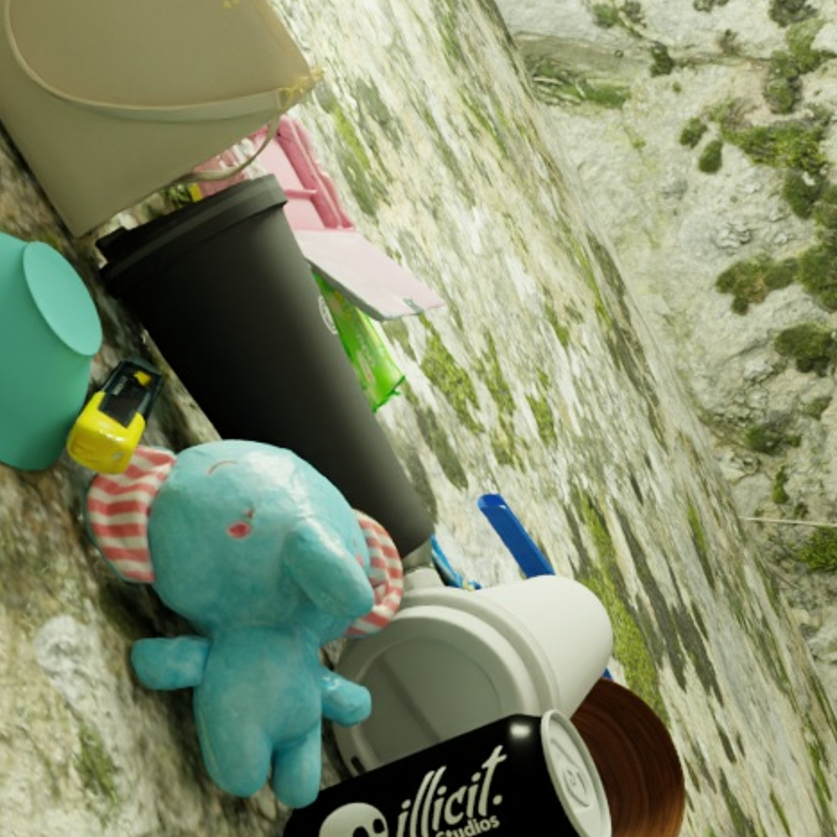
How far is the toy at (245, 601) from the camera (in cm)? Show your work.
Opposite edges: (242, 440), (242, 798)
Real size across the view ~ 16.8 cm
Size in pixels = 798 - 440 = 358 px
Focal length ~ 1640 px
Depth = focal length * real size / size in pixels = 1640 * 16.8 / 358 = 77.0 cm
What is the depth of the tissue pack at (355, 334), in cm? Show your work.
Opposite edges: (315, 273), (379, 410)
Real size across the view ~ 10.7 cm
Size in pixels = sqrt((379 - 315)**2 + (410 - 273)**2) = 151 px
Depth = focal length * real size / size in pixels = 1640 * 10.7 / 151 = 116.2 cm
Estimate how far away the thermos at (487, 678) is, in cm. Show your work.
Opposite edges: (339, 673), (603, 605)
Real size across the view ~ 16.1 cm
Size in pixels = sqrt((603 - 339)**2 + (673 - 605)**2) = 273 px
Depth = focal length * real size / size in pixels = 1640 * 16.1 / 273 = 96.7 cm
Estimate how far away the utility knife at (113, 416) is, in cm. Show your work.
Opposite edges: (142, 360), (88, 469)
Real size across the view ~ 5.8 cm
Size in pixels = sqrt((142 - 88)**2 + (469 - 360)**2) = 122 px
Depth = focal length * real size / size in pixels = 1640 * 5.8 / 122 = 78.0 cm
